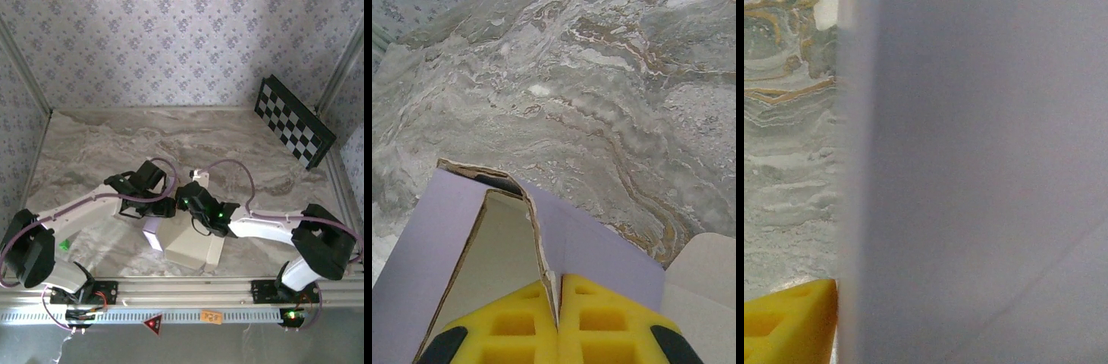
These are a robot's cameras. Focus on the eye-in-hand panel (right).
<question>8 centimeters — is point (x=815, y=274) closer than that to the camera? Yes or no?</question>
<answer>No.</answer>
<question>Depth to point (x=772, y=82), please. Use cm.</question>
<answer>14.2 centimeters.</answer>
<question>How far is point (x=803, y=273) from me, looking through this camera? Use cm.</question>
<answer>16.3 centimeters.</answer>
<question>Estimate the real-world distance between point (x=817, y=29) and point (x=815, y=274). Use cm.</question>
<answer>13.1 centimeters.</answer>
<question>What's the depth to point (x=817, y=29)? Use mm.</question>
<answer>145 millimeters.</answer>
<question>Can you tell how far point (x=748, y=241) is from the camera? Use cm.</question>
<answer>14.9 centimeters.</answer>
